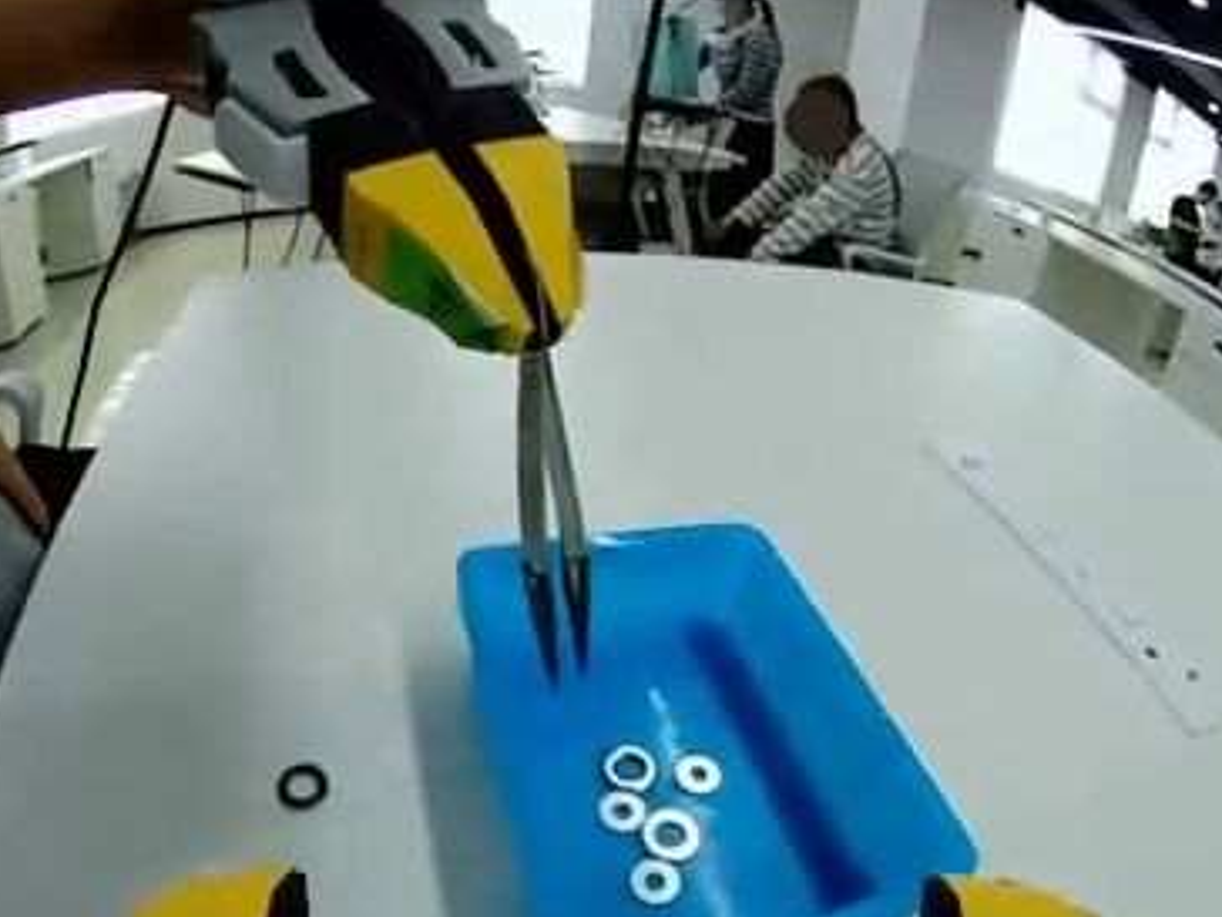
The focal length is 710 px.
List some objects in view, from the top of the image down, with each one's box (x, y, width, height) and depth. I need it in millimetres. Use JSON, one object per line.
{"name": "white cabinet", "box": [37, 155, 81, 124], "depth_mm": 2564}
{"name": "silver metal washer", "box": [601, 742, 57, 51], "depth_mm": 248}
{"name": "silver metal washer", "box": [675, 756, 47, 40], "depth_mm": 248}
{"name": "black rubber ring", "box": [275, 762, 54, 51], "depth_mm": 224}
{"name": "silver metal washer", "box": [598, 789, 50, 44], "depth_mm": 233}
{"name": "silver metal washer", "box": [641, 810, 61, 53], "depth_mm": 227}
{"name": "silver metal washer", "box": [631, 857, 51, 50], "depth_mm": 213}

